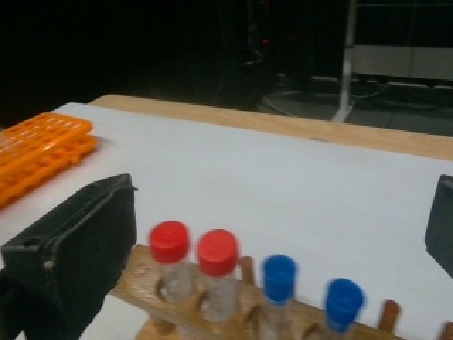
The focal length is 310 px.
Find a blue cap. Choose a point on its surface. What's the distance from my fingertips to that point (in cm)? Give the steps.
Where the fingertips would meet: pixel (272, 193), depth ≈ 11.2 cm
Blue cap: pixel (279, 267), depth ≈ 13.9 cm
Ahead = object depth - fingertip depth = 13.9 - 11.2 = 2.7 cm
Right of the fingertips ≈ 0.5 cm
Down from the fingertips ≈ 3.6 cm
Distance = √(ahead² + right² + down²) = √(2.7² + 0.5² + 3.6²) = 4.5 cm
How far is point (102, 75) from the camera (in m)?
1.524
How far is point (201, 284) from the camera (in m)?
0.181
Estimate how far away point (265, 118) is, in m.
0.562
